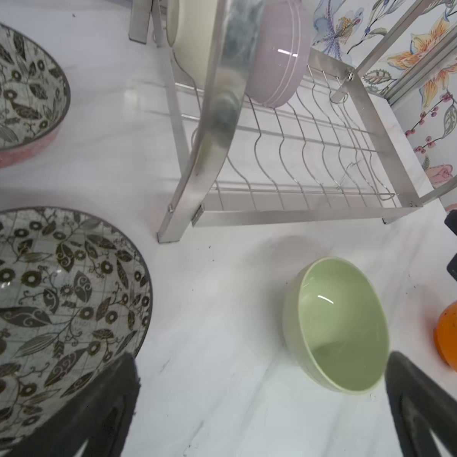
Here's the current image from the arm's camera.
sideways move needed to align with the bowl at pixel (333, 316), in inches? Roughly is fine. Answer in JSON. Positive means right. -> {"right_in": 3}
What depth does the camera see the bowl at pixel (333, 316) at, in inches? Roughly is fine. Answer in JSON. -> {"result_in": 12}
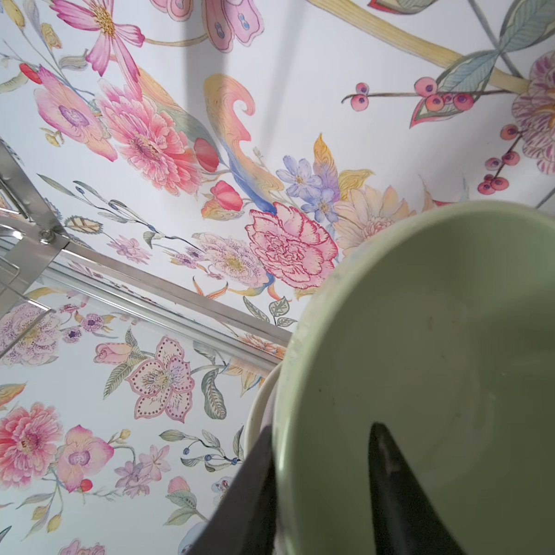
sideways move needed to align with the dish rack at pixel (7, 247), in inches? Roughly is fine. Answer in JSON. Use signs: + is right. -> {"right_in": -10}
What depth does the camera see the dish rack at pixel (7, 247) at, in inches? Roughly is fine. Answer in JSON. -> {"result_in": 10}
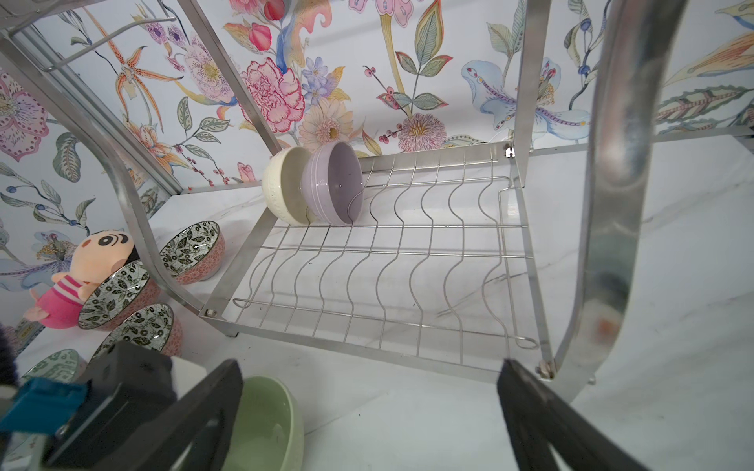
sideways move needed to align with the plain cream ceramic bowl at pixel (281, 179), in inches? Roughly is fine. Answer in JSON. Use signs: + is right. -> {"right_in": -4}
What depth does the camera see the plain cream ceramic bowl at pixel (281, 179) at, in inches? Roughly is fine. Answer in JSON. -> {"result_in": 14}
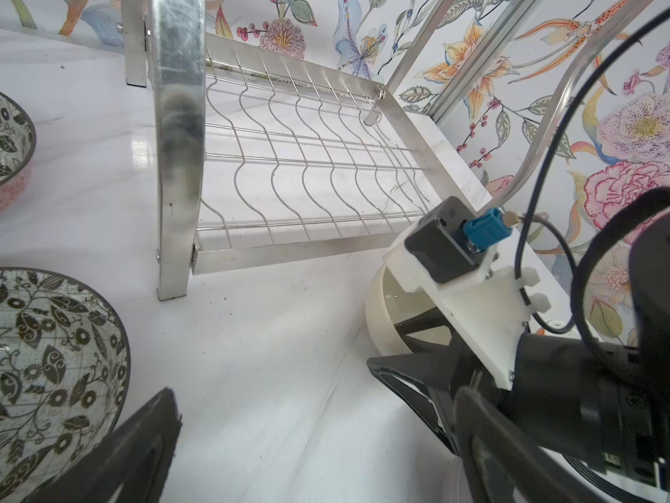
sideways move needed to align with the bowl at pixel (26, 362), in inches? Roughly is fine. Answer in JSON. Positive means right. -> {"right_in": -7}
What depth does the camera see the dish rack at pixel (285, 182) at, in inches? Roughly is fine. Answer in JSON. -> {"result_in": 14}
